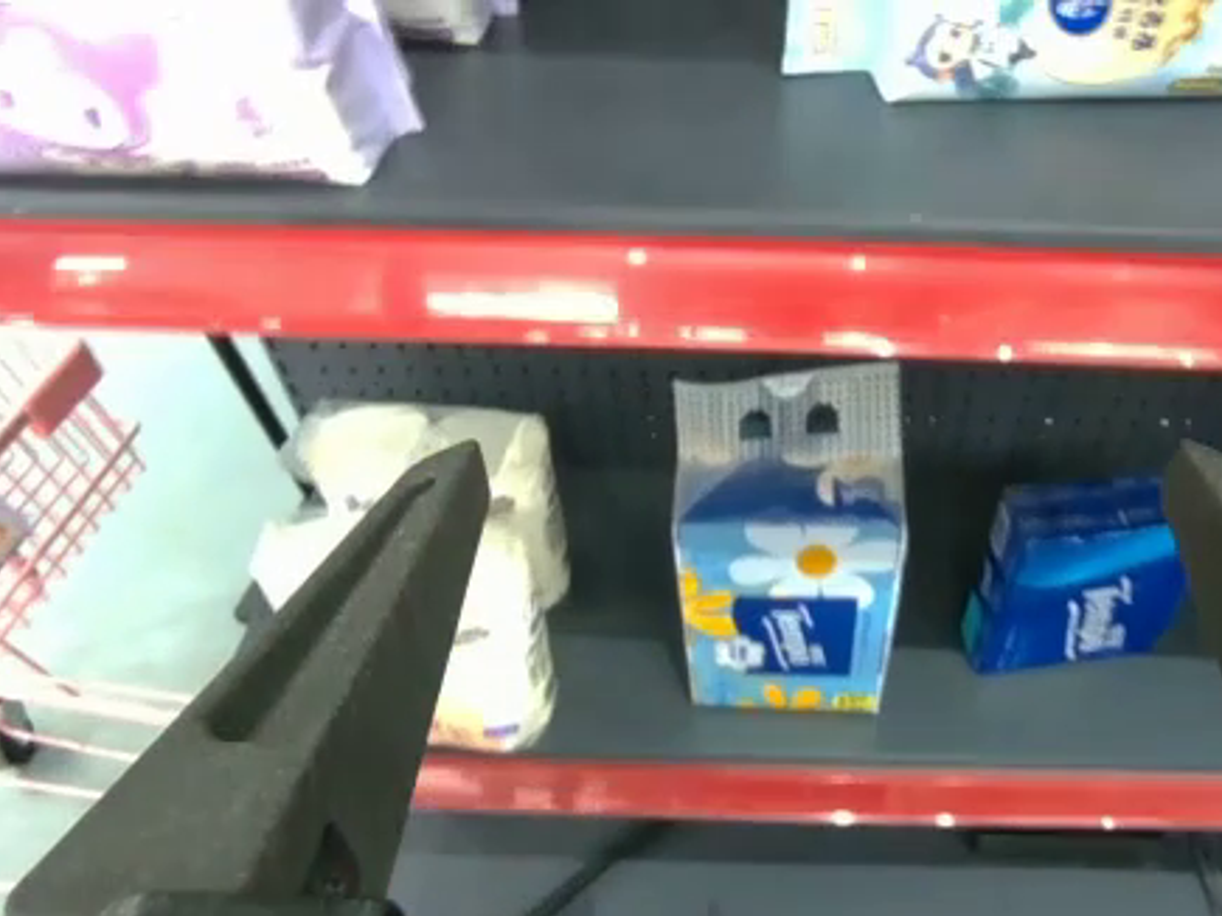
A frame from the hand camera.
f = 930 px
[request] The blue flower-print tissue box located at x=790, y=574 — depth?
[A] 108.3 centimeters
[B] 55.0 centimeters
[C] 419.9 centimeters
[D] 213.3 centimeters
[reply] [B]
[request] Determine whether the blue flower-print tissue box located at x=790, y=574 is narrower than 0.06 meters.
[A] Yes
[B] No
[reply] [B]
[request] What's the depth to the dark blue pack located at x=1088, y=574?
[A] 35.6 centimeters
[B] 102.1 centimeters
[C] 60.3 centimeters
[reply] [C]
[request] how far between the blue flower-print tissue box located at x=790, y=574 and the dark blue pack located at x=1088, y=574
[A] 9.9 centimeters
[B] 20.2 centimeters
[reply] [B]
